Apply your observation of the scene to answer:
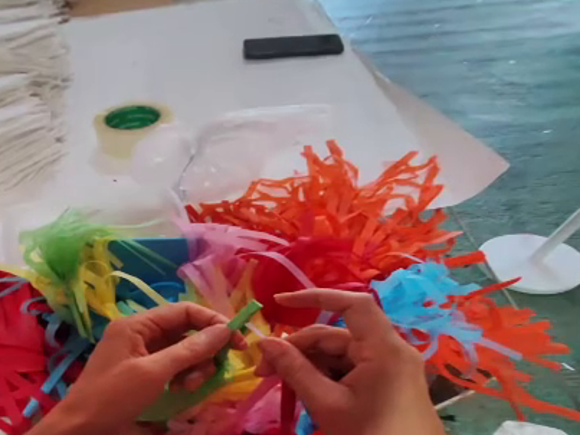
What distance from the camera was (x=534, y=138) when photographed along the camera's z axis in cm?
235.3

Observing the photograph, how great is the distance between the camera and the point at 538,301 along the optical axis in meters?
1.665

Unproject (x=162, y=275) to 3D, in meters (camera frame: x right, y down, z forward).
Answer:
(-0.117, 0.067, 0.413)

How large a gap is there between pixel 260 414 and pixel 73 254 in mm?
237

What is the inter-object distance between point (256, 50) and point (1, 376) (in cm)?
83.4

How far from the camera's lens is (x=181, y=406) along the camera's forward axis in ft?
0.949

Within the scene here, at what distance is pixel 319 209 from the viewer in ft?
1.813

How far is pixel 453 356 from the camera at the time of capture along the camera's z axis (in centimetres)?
39.7

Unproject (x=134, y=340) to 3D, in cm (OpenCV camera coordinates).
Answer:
(-9.3, 9.6, 25.5)

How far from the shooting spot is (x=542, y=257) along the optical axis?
5.604ft

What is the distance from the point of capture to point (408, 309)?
15.85 inches

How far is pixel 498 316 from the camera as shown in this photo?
456mm

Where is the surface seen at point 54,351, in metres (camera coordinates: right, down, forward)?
(-0.205, 0.148, 0.346)

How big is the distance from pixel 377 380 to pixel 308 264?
210 mm

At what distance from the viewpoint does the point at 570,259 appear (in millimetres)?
1708

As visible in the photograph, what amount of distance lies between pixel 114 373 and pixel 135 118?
0.565 meters
